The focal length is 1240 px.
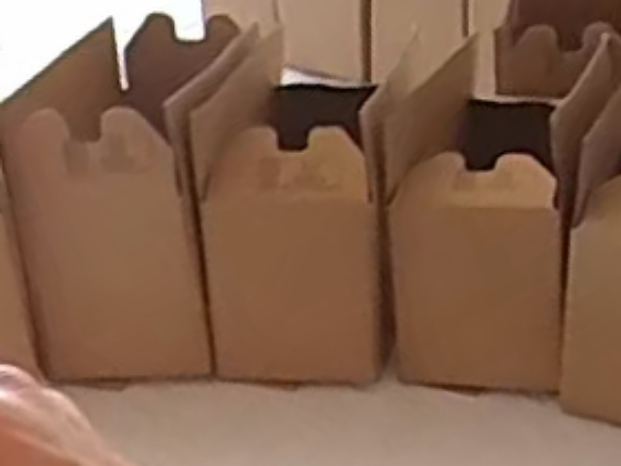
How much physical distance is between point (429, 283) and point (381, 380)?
72 mm

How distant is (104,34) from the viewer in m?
0.90

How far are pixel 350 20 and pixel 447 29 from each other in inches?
4.61

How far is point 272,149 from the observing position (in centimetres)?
78.2

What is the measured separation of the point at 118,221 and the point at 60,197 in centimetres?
3.7

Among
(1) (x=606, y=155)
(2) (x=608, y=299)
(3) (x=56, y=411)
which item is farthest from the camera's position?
(1) (x=606, y=155)

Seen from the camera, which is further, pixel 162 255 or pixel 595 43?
pixel 595 43

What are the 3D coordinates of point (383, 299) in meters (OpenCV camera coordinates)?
(0.048, 0.043, 0.801)

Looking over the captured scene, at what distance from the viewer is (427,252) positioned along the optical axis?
0.79m

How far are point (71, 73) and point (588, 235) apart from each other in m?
0.37

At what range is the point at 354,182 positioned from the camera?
75.8cm

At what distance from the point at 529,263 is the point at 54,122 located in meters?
0.30

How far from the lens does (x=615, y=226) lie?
2.369ft

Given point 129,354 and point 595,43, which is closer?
point 129,354

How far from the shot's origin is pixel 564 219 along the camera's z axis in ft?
2.42

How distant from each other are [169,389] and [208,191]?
0.14m

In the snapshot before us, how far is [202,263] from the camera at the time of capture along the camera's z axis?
0.78 meters

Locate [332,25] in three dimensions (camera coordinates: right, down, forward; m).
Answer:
(0.025, -0.221, 1.340)

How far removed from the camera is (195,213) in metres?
0.77

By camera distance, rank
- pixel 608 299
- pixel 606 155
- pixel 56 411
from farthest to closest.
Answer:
pixel 606 155 > pixel 608 299 > pixel 56 411

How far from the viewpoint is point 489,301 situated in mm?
784

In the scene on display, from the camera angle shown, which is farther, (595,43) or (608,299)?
(595,43)

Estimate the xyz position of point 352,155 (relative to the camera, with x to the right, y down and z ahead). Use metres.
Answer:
(0.026, -0.047, 0.761)
